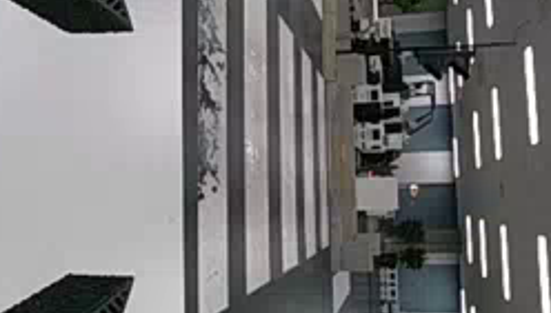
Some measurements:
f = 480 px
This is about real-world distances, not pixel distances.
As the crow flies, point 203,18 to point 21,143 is 2.37 m.
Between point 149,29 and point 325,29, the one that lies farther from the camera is point 325,29.
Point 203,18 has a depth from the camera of 2.62 m.
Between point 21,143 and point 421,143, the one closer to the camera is point 21,143.
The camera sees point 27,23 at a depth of 0.39 m.
